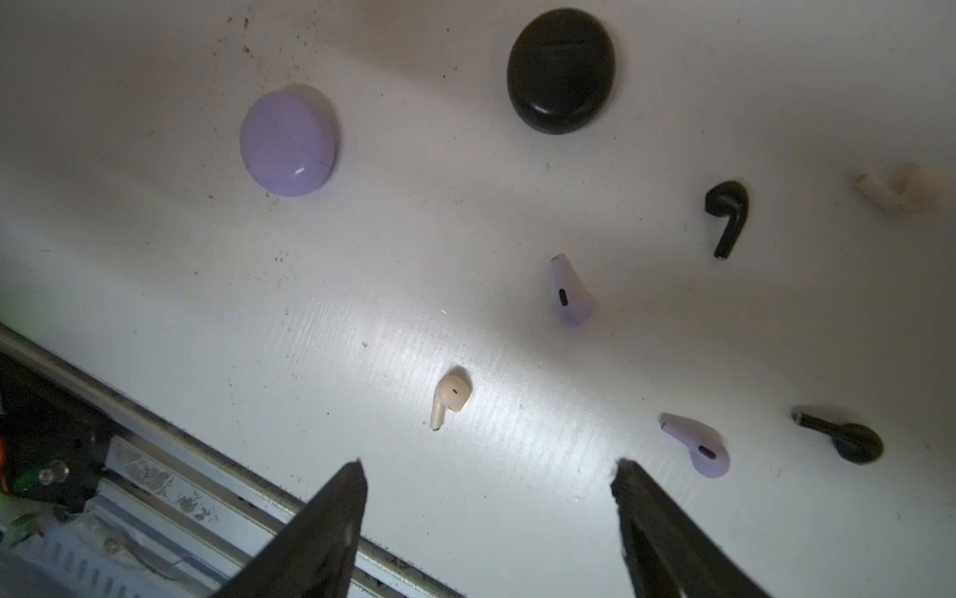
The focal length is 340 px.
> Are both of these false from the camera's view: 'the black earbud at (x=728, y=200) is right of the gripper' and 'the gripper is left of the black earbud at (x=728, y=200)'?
no
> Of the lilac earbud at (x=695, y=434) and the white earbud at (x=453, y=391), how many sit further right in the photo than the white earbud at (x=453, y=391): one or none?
one
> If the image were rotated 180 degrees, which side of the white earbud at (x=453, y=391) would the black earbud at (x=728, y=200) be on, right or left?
left
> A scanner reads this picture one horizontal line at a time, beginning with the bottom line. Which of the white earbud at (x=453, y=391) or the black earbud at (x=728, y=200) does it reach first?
the white earbud
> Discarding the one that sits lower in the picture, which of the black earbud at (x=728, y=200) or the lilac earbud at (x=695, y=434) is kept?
the black earbud
